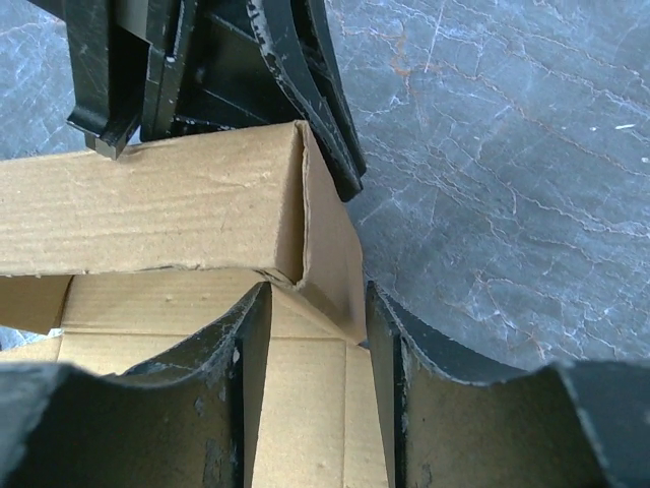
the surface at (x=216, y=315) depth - 0.209 meters
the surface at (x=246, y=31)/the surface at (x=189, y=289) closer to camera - The surface at (x=246, y=31)
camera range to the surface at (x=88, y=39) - 0.098 meters
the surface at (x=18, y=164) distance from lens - 0.145 meters
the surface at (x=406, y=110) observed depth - 0.220 meters
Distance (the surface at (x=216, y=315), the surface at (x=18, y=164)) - 0.109 meters
